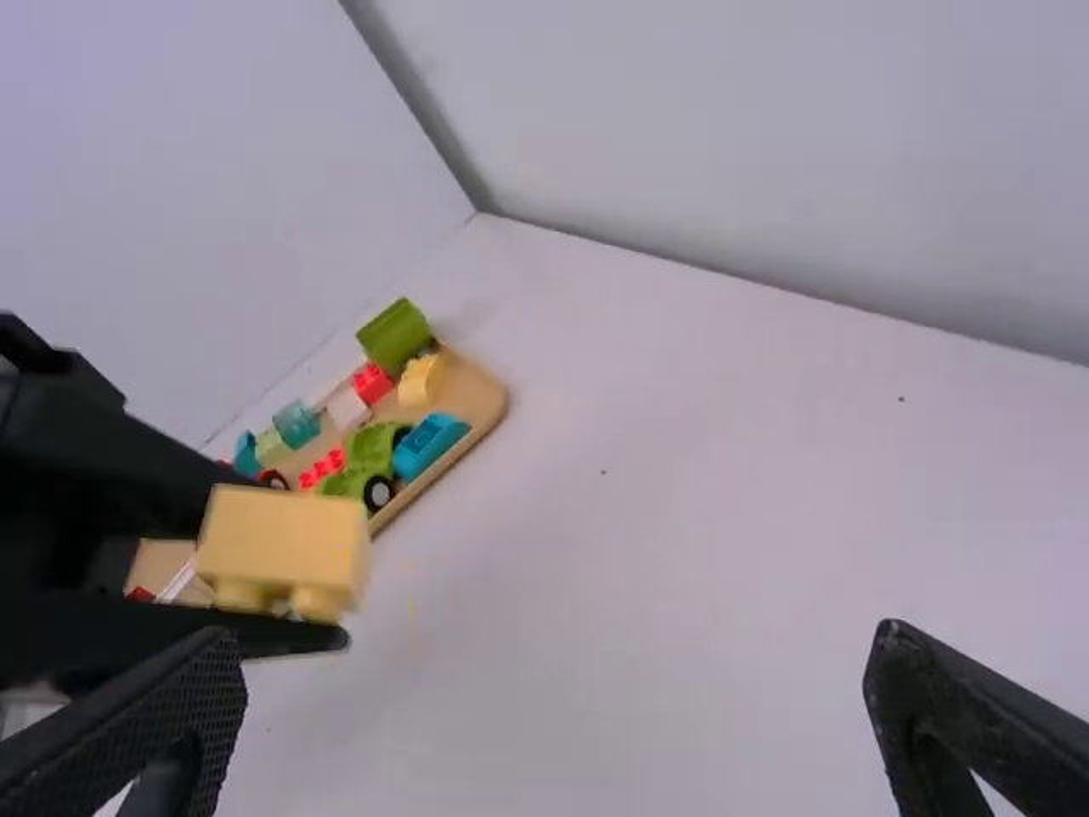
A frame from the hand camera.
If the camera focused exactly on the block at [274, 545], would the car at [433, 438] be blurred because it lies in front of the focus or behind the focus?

Behind the focus.

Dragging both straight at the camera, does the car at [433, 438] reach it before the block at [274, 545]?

No.

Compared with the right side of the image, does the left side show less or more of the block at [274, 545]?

More.

